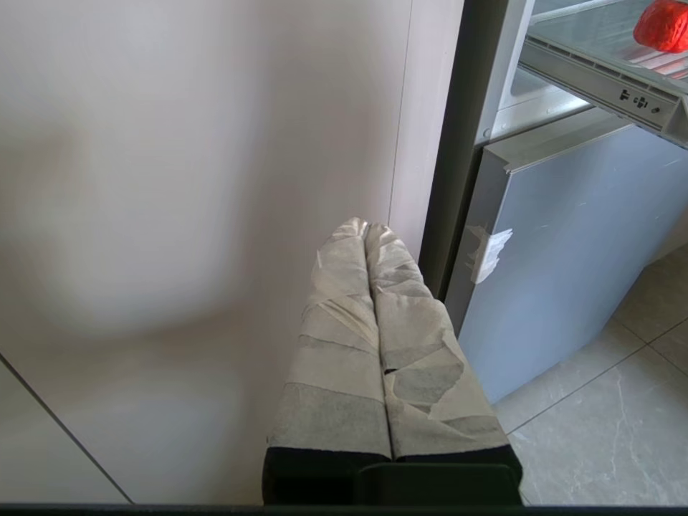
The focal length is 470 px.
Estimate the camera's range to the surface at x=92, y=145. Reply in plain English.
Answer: The surface at x=92, y=145 lies at roughly 31.6 centimeters from the camera.
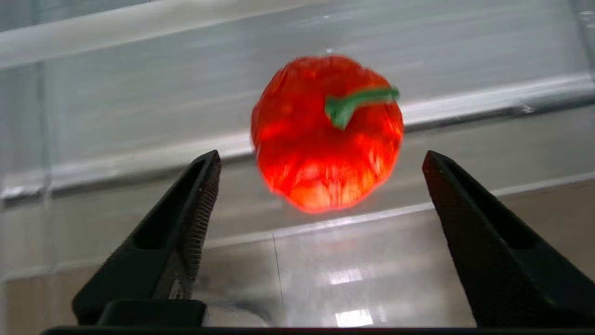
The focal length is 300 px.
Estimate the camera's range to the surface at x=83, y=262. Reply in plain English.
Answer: The surface at x=83, y=262 lies at roughly 25.1 centimeters from the camera.
